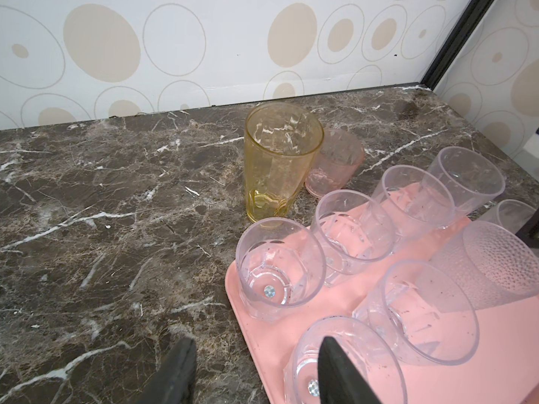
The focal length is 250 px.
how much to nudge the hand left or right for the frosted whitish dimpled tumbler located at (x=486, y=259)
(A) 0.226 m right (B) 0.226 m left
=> (A)
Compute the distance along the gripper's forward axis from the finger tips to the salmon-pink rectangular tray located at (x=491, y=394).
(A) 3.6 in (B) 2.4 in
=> (A)
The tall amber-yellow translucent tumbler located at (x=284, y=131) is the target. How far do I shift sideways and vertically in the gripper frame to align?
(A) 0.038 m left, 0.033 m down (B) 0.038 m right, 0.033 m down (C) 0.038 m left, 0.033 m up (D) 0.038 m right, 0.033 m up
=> (D)
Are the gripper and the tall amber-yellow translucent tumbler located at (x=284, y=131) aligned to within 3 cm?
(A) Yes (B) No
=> (B)
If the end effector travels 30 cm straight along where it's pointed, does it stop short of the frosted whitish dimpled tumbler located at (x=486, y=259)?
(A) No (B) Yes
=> (A)
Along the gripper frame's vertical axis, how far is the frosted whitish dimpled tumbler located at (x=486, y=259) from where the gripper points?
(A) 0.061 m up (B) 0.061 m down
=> (B)
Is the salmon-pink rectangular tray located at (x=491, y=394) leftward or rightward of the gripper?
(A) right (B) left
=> (A)
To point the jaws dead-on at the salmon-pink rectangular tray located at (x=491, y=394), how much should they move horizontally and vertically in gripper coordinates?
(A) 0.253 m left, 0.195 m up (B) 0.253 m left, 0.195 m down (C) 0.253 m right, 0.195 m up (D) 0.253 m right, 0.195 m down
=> (D)
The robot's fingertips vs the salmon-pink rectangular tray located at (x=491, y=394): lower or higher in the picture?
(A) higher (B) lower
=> (A)
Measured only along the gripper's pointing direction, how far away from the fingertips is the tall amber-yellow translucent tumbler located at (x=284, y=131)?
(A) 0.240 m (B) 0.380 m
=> (A)
